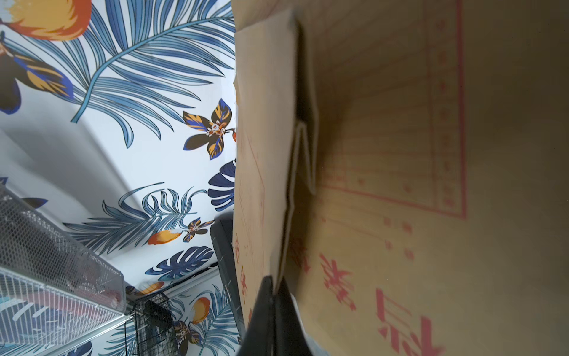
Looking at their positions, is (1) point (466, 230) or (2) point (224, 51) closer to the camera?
(1) point (466, 230)

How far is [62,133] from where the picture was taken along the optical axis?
0.278m

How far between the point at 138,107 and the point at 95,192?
187 millimetres

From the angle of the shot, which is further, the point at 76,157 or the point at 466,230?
the point at 76,157

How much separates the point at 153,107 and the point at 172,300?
0.798m

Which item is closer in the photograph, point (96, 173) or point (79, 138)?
point (79, 138)

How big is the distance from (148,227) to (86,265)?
0.150 meters

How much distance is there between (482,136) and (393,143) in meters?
0.033

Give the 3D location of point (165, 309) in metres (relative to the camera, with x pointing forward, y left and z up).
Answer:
(0.716, 0.396, -0.453)

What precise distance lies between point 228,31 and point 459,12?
30.0 centimetres

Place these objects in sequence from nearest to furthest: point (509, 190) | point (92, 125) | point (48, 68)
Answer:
point (509, 190) < point (48, 68) < point (92, 125)

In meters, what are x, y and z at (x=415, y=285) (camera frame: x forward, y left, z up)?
(0.115, -0.081, -0.060)

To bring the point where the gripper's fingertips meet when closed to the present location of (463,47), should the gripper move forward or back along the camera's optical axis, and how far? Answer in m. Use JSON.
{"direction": "back", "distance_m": 0.025}

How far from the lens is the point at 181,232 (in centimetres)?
60.5

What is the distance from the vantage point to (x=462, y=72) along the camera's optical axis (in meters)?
0.072

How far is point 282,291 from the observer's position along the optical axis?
81 millimetres

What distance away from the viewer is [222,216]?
2.138ft

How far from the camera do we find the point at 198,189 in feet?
1.658

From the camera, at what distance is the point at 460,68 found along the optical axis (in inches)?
2.85

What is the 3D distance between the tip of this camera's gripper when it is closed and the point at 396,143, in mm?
89

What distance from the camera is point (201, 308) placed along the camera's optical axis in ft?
2.667

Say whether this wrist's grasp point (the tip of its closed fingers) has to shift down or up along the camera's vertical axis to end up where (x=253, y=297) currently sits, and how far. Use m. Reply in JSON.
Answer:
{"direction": "down", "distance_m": 0.062}

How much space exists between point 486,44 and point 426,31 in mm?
20

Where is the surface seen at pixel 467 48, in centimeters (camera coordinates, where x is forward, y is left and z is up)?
(7.0, -6.7, 4.1)

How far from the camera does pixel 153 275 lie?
2.266ft

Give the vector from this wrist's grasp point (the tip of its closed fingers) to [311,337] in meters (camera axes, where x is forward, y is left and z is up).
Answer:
(0.153, -0.043, -0.140)

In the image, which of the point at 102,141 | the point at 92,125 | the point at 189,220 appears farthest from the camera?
the point at 189,220
